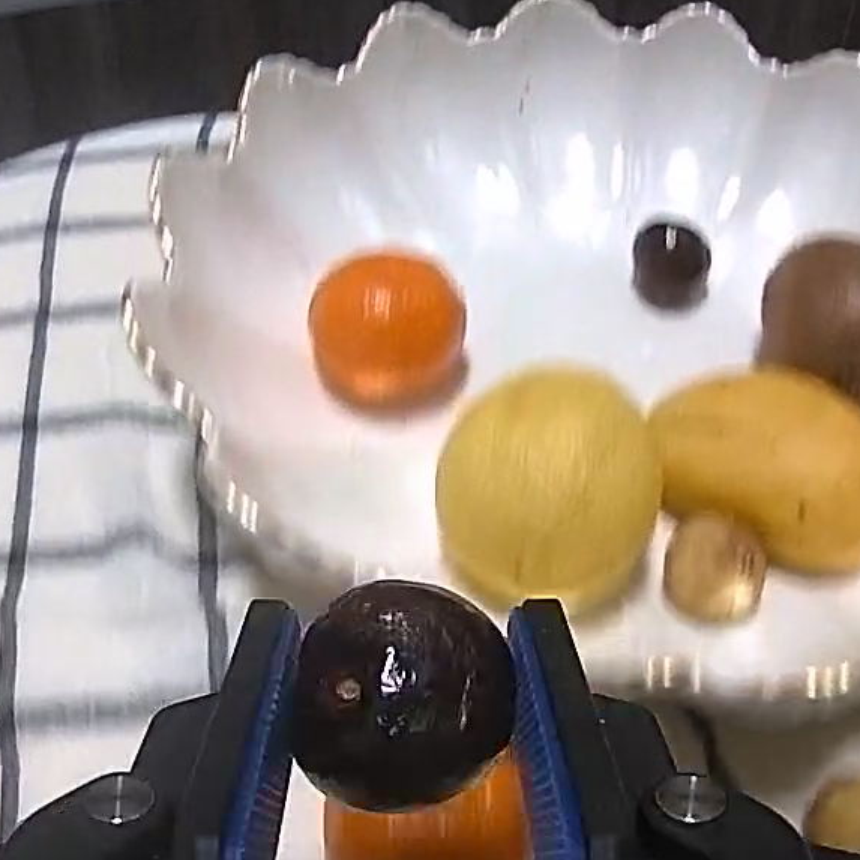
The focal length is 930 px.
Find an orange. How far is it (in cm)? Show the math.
Position in the image: (383, 317)
Opposite edges: (375, 251), (401, 406)
Size in pixels = √((401 - 375)² + (406 - 251)²) = 157 px
True size ≈ 4.6 cm
Distance from the camera = focal length · true size / size in pixels = 930 · 4.6 / 157 = 27.2 cm
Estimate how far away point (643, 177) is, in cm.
35.2
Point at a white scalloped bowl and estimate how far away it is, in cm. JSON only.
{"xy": [517, 147], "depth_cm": 35.3}
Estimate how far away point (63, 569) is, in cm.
24.8
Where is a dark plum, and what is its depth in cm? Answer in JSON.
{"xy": [399, 710], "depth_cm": 10.6}
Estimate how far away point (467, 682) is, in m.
0.108
